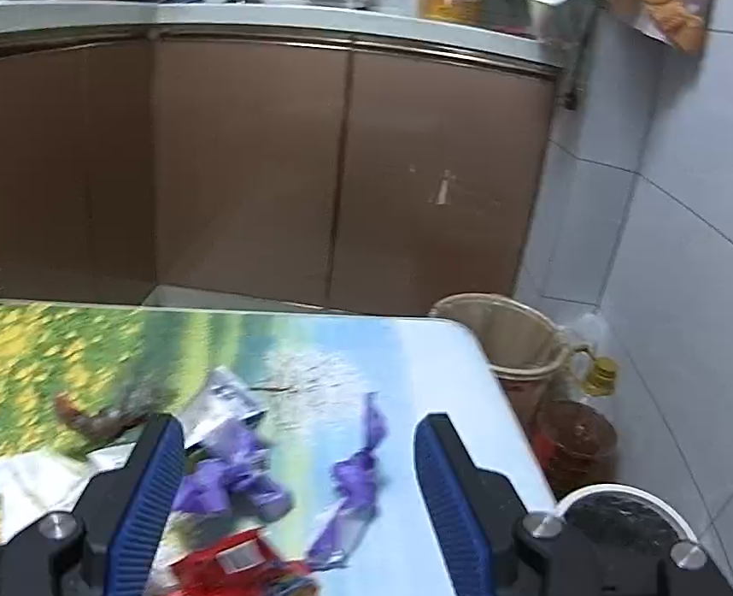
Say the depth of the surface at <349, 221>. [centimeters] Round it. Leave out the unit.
121
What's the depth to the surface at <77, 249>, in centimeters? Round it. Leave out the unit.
88
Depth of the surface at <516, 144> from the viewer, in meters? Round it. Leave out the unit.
1.10
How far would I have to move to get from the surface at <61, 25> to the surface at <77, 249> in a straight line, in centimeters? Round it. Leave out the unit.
42
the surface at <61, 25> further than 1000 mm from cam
No
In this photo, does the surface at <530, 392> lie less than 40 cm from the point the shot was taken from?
No
